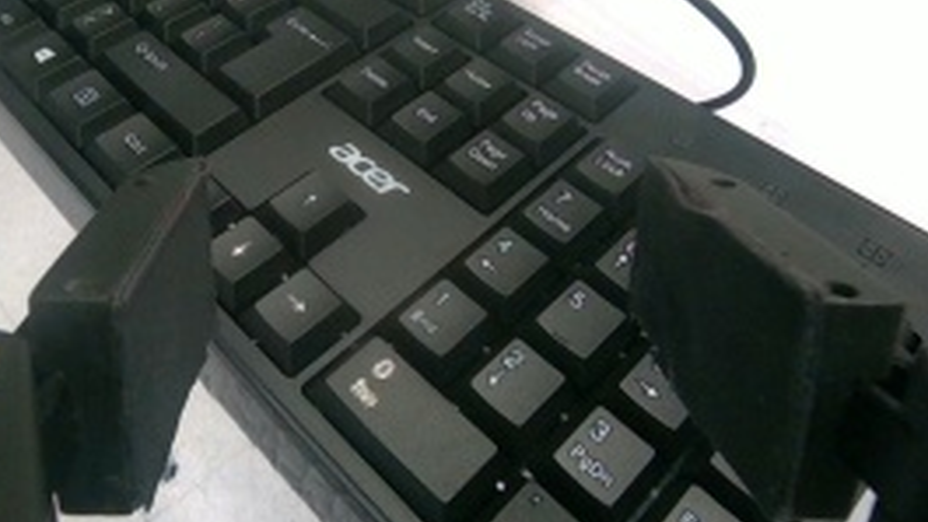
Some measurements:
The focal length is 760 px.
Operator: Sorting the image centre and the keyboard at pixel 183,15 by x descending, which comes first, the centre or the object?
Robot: The centre.
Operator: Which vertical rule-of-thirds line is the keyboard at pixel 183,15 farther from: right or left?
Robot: Right.
